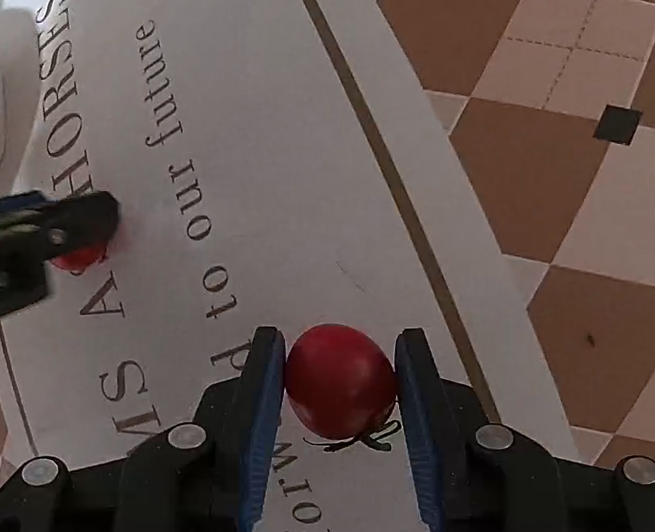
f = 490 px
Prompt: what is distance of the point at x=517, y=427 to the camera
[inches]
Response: 5.6 inches.

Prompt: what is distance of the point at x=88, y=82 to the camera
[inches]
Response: 8.3 inches.

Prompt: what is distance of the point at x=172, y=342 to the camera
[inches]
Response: 7.4 inches.

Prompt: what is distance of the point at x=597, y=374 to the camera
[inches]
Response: 5.3 inches.

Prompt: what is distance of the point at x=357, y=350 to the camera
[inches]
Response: 4.5 inches.

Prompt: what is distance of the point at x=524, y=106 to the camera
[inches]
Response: 5.7 inches.

